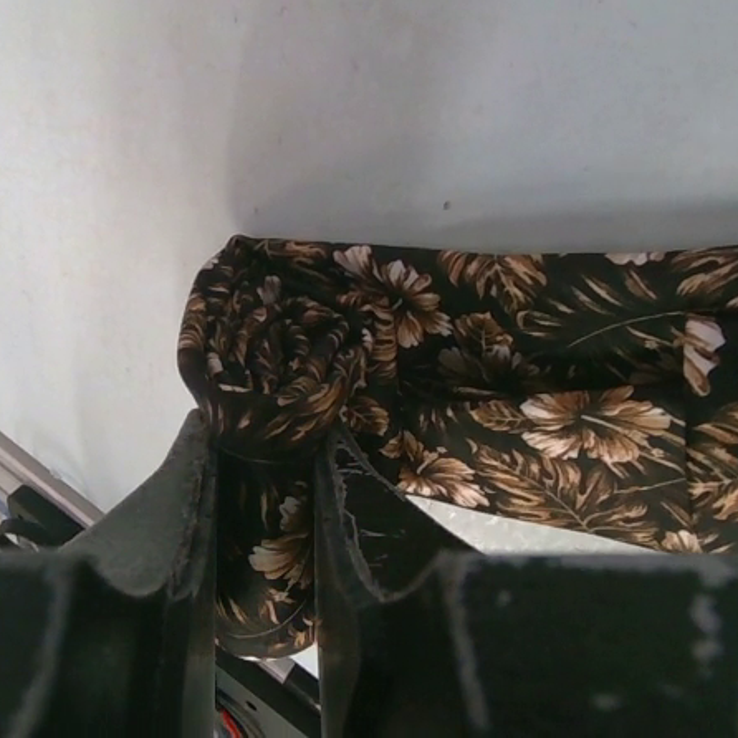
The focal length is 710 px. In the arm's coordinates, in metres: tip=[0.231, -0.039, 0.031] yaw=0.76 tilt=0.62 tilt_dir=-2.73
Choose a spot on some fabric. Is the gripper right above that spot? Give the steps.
Fabric: at (714, 399)
Going straight down, the gripper lands at: (335, 363)
Gap right in the picture ≈ 0.070 m
Gap up in the picture ≈ 0.040 m (as if seen from straight overhead; perspective puts the point's pixel below the landing spot)
Picture right, in the arm's axes = (cos(yaw), sin(yaw)) = (cos(0.76), sin(0.76)) = (0.725, 0.689)
Picture up, in the arm's axes = (-sin(yaw), cos(yaw)) = (-0.689, 0.725)
Move = gap right · picture right + gap up · picture up = 0.070 · (0.725, 0.689) + 0.040 · (-0.689, 0.725) = (0.023, 0.077) m
Goal = tip + move = (0.231, -0.039) + (0.023, 0.077) = (0.254, 0.038) m
Distance to move = √(0.023² + 0.077²) = 0.080 m
Lined up (within 0.02 m)? 0.080 ≥ 0.02, so no
